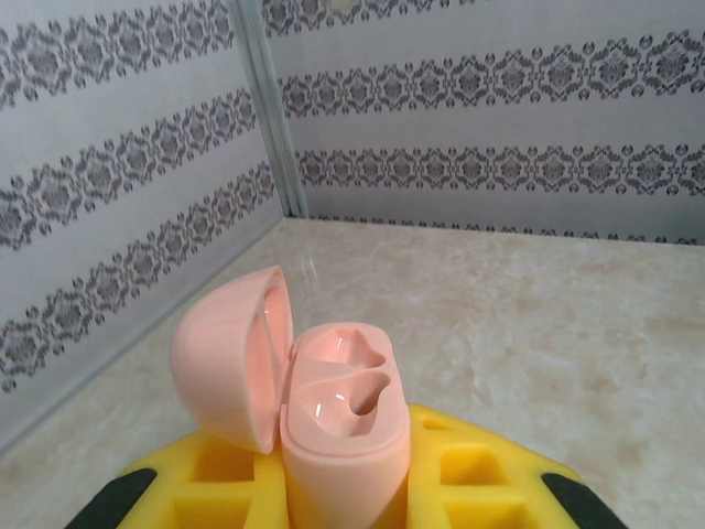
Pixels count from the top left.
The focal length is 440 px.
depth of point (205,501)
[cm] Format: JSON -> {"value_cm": 6.0}
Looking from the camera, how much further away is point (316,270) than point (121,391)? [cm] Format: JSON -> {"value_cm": 15.2}
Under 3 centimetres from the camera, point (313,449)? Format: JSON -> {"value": false}
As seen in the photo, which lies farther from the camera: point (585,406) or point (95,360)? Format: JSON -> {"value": "point (95,360)"}
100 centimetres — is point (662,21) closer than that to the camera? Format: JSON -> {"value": true}
